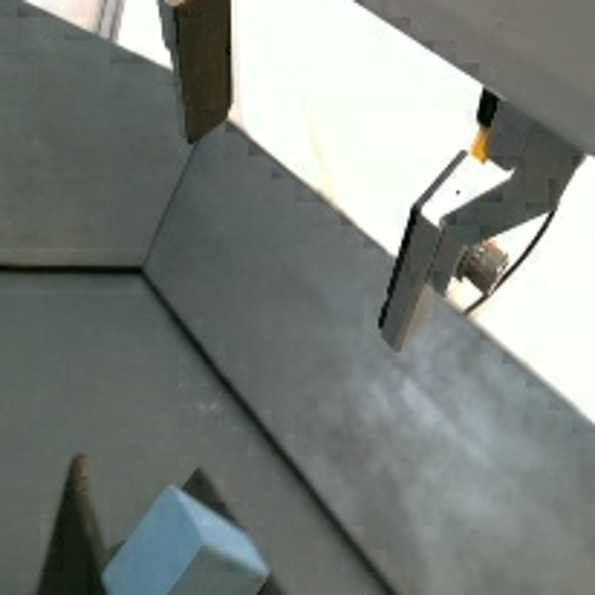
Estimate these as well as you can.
Say the depth of pixel 290,206. Answer in inches.
Its depth is about 21.3 in.

Say the depth of pixel 200,333. Answer in inches.
Its depth is about 18.7 in.

How far off is pixel 4,287 from whoever took this picture in inches?
The camera is 15.2 in from pixel 4,287.

Measure the straight-line distance from pixel 388,116 to pixel 102,567. Answer in inches.
My estimate is 21.1 in.

How far would I have to move to get from pixel 290,206 to pixel 108,420 in a straight line in inches?
Around 11.3 in, point to point.

From where this photo was taken, how far away is pixel 108,420 in inches?
Its depth is about 13.4 in.

